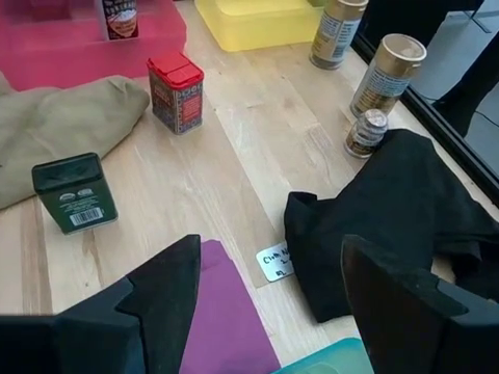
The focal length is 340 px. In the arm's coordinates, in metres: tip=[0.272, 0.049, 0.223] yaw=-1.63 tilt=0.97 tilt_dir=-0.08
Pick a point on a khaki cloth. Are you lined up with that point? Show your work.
Khaki cloth: pixel (8, 135)
Where the gripper would land if it went straight down: (241, 352)
Gap right in the picture ≈ -0.273 m
Gap up in the picture ≈ 0.223 m
Picture right, in the arm's axes = (cos(yaw), sin(yaw)) = (cos(-1.63), sin(-1.63)) = (-0.059, -0.998)
Picture up, in the arm's axes = (-sin(yaw), cos(yaw)) = (0.998, -0.059)
Move = gap right × picture right + gap up × picture up = -0.273 × (-0.059, -0.998) + 0.223 × (0.998, -0.059) = (0.239, 0.259) m
New position = tip + move = (0.272, 0.049) + (0.239, 0.259) = (0.511, 0.308) m
Distance to move = √(0.239² + 0.259²) = 0.352 m
Lined up (within 0.02 m)? 0.352 ≥ 0.02, so no
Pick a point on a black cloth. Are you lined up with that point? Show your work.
Black cloth: pixel (393, 229)
Where the gripper would land if it went straight down: (241, 352)
Gap right in the picture ≈ 0.162 m
Gap up in the picture ≈ 0.124 m
Picture right, in the arm's axes = (cos(yaw), sin(yaw)) = (cos(-1.63), sin(-1.63)) = (-0.059, -0.998)
Picture up, in the arm's axes = (-sin(yaw), cos(yaw)) = (0.998, -0.059)
Move = gap right × picture right + gap up × picture up = 0.162 × (-0.059, -0.998) + 0.124 × (0.998, -0.059) = (0.114, -0.169) m
New position = tip + move = (0.272, 0.049) + (0.114, -0.169) = (0.386, -0.120) m
Distance to move = √(0.114² + (-0.169)²) = 0.204 m
Lined up (within 0.02 m)? 0.204 ≥ 0.02, so no
